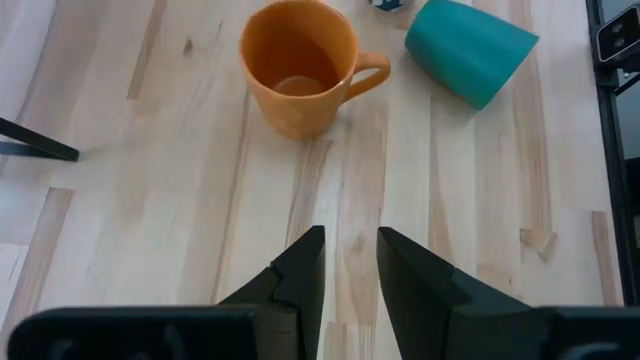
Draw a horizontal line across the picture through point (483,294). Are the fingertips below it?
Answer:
no
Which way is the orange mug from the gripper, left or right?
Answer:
left
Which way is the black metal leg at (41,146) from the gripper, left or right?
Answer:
left
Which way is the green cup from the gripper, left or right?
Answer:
right
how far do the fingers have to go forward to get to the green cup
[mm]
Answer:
209 millimetres
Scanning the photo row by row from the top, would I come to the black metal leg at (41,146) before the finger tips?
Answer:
yes
